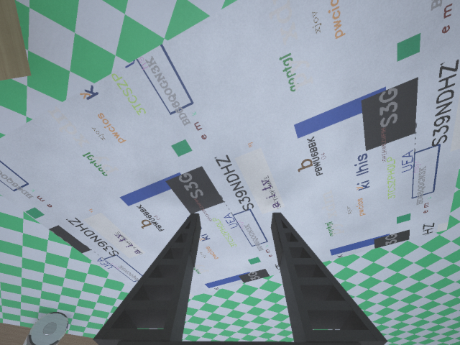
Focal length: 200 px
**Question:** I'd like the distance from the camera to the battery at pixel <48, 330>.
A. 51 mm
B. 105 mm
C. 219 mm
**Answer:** C. 219 mm

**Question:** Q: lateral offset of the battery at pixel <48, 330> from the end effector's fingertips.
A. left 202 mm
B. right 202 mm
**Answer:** A. left 202 mm

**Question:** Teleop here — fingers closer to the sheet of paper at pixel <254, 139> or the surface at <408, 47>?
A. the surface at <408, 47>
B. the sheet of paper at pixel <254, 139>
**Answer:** B. the sheet of paper at pixel <254, 139>

